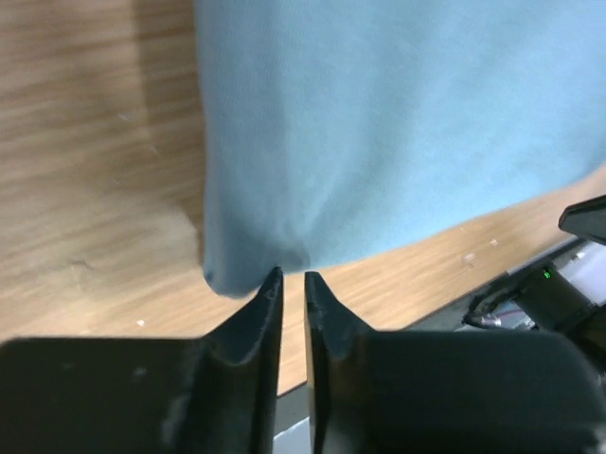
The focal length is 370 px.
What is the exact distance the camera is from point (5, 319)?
117mm

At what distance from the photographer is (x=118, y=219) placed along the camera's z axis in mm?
112

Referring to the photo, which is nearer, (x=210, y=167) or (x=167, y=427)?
(x=167, y=427)

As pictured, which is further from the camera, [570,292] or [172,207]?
[570,292]

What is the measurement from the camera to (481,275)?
0.373 meters

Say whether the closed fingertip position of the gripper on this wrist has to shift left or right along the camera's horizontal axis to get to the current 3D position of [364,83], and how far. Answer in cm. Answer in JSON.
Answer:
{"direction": "right", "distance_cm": 2.1}

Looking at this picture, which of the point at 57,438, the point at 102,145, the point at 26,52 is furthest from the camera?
the point at 102,145

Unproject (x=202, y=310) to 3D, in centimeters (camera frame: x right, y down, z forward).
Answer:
(-4.6, 3.7, 16.8)

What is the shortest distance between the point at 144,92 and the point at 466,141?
12.0 centimetres

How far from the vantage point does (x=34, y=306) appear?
119mm

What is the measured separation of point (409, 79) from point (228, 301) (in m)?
0.121

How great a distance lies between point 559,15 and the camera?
124 mm

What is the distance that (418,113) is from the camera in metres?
0.126

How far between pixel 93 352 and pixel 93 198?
3.24 inches

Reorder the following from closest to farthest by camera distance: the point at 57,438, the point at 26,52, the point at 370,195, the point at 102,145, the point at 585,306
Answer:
the point at 57,438 < the point at 26,52 < the point at 102,145 < the point at 370,195 < the point at 585,306

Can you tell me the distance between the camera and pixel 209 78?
0.092 metres

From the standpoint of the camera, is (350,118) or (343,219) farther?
(343,219)

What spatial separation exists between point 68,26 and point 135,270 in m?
0.080

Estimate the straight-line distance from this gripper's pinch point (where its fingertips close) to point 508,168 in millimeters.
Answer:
120

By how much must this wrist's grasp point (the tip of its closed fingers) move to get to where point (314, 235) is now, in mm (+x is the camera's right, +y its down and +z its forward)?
(8, -15, 3)

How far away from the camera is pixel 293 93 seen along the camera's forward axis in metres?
0.102

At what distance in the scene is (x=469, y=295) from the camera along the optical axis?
1.304ft

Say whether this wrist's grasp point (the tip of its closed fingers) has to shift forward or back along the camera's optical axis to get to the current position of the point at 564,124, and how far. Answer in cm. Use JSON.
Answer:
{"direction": "forward", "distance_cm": 2.6}

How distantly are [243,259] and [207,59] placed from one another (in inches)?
2.87

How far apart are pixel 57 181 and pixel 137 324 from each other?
0.256 feet

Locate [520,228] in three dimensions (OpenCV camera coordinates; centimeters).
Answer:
(19.1, -0.1, 32.6)

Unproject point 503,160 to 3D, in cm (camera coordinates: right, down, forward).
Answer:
(9.4, -3.2, 17.3)
